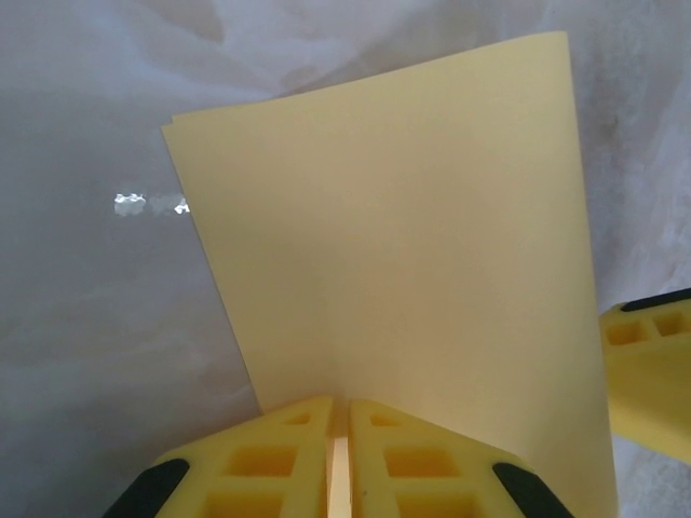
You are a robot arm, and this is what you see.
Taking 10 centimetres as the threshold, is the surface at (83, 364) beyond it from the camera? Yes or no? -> No.
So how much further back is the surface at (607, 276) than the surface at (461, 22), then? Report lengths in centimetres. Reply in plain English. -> Depth difference is 7.7 centimetres.
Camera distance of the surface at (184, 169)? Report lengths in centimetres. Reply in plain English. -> Estimated at 6.7 centimetres.
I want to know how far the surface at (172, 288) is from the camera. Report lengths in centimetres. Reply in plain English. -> 6.9 centimetres, roughly.
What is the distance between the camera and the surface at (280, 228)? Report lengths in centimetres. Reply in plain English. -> I'd estimate 7.7 centimetres.
